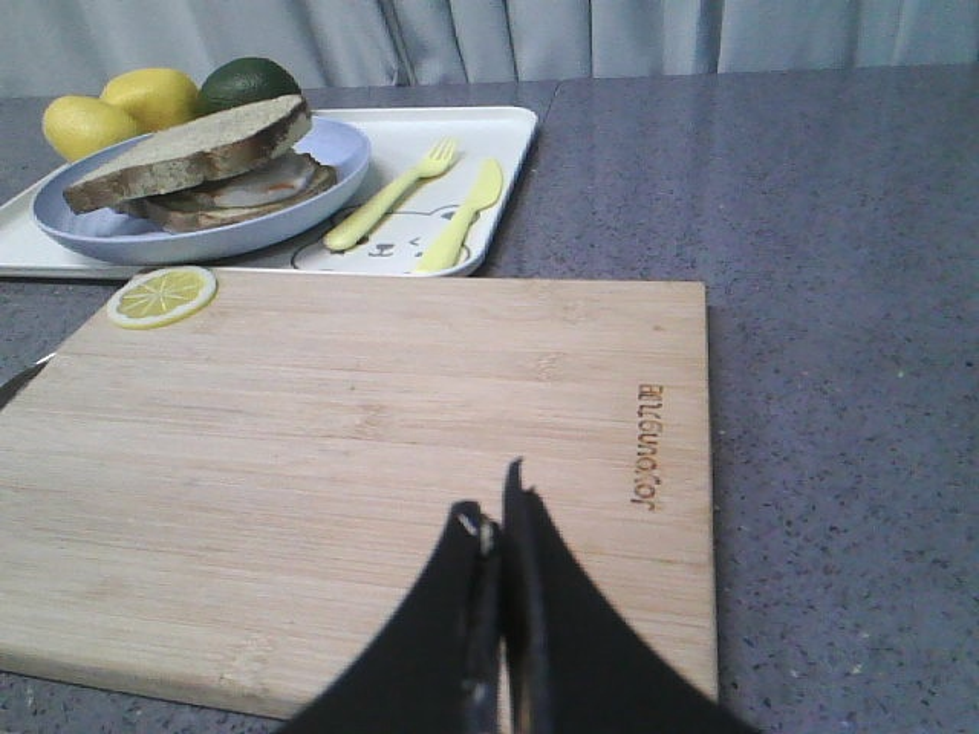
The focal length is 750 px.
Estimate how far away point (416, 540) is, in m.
0.273
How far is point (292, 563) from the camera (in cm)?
27.1
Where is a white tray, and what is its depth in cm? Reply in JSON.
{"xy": [497, 133], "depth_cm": 60.7}
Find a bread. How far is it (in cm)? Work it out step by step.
Position in the image: (225, 144)
Edges: (68, 187), (310, 121)
Size in the image = √((310 - 68)² + (187 - 121)²) = 251 px
Physical size ≈ 15.5 cm
Distance = focal length × physical size / size in the image = 750 × 15.5 / 251 = 46.3 cm
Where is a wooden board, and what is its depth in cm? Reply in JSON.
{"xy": [233, 480], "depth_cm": 30.7}
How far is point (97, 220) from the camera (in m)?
0.521
